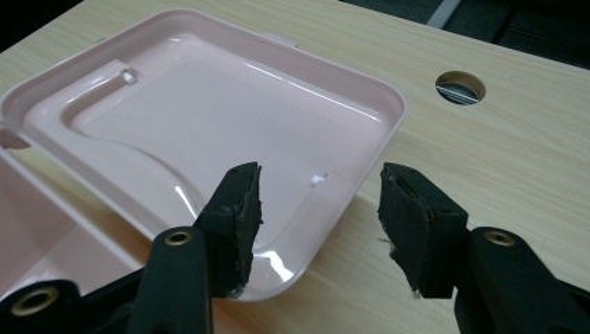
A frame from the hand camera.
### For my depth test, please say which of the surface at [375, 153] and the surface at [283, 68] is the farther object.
The surface at [283, 68] is the more distant one.

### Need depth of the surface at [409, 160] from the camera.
27.7 cm from the camera.

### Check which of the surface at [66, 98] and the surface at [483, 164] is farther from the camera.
The surface at [483, 164].

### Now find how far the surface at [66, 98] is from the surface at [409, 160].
About 27.4 cm.

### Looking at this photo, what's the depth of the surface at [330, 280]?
Close to 22.9 cm.

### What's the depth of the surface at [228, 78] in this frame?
Roughly 23.5 cm from the viewpoint.

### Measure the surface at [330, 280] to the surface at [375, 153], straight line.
It's about 11.3 cm.

